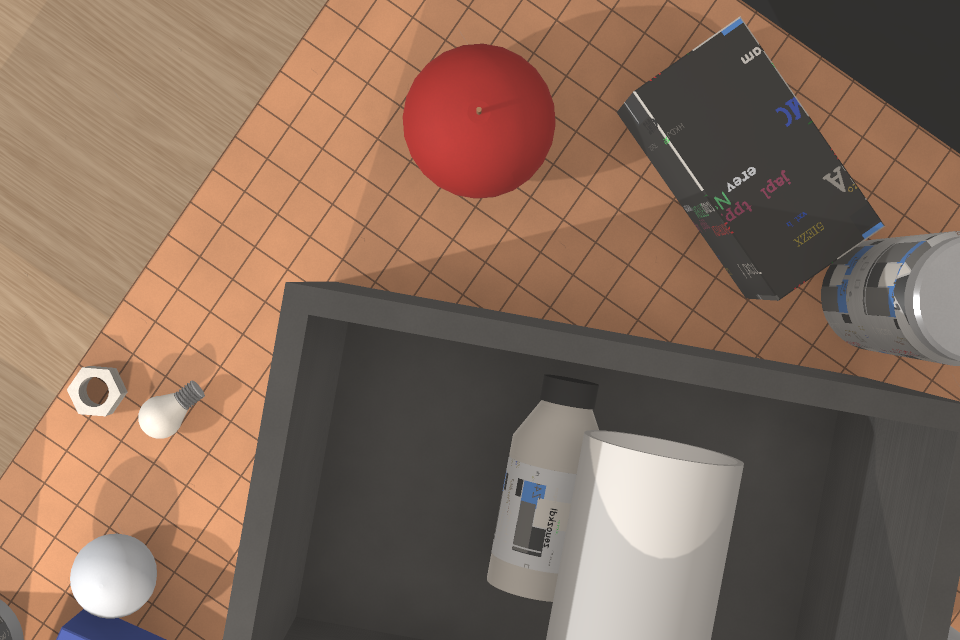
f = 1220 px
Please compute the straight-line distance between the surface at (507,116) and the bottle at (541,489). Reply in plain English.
Around 19.1cm.
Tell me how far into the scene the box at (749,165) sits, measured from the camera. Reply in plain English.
Roughly 59.9cm.
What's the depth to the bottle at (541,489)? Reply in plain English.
62.8cm from the camera.
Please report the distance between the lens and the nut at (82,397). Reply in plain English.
I'd say 67.0cm.
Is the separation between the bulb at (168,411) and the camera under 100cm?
Yes.
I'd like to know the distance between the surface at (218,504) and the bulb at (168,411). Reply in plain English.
6.2cm
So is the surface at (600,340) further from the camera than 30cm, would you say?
Yes.
